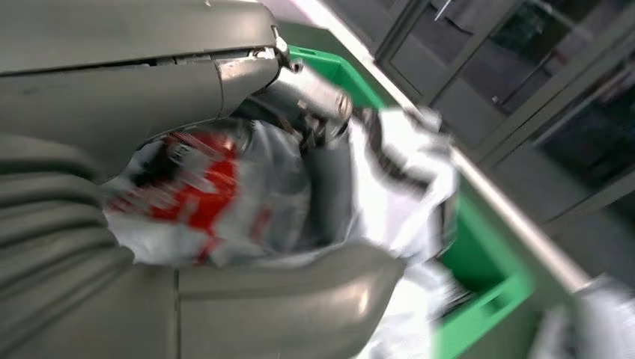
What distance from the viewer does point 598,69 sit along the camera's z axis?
1.93 metres

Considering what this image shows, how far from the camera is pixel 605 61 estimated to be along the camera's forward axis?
1906 mm
